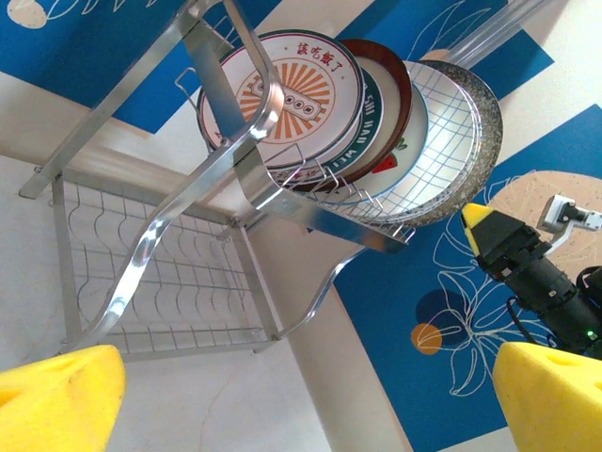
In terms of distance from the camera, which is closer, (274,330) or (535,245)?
(535,245)

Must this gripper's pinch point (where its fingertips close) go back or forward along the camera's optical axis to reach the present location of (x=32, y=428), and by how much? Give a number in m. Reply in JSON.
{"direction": "back", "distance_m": 0.028}

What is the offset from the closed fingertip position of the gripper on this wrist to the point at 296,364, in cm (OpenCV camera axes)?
(-1.2, 26.7, 70.8)

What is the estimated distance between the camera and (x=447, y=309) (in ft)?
2.405

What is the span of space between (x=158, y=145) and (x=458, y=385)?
2.357 feet

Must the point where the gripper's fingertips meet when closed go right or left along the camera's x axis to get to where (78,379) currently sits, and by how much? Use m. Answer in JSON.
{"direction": "left", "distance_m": 0.049}

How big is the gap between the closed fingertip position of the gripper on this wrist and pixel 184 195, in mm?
270

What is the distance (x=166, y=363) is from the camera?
1.817ft

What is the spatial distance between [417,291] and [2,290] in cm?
68.6

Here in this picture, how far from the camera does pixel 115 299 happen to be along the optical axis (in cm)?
36.2

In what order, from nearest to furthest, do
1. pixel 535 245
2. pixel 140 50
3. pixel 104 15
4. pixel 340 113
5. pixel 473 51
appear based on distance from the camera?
pixel 340 113, pixel 535 245, pixel 104 15, pixel 140 50, pixel 473 51

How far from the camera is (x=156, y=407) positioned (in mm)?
502

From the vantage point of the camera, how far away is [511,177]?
0.710 metres

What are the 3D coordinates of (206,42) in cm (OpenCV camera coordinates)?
(-9.9, -19.0, 38.3)

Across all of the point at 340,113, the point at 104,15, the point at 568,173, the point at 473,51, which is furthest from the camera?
the point at 473,51

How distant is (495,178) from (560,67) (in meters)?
0.234

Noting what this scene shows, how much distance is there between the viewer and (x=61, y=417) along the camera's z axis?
73 millimetres

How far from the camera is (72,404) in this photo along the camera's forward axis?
0.249 ft

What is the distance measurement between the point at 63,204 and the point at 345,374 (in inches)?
25.23

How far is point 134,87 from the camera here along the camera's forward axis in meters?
0.445

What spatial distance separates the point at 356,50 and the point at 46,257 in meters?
0.489

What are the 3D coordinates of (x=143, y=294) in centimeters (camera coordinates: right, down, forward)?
(-23.5, 10.3, 54.9)

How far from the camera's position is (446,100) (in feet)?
1.646

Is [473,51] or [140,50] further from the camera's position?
[473,51]

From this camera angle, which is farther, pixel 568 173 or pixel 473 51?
pixel 473 51

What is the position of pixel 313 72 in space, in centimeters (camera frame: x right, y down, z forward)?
(1.3, -16.5, 40.1)

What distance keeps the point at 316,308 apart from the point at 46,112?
0.524m
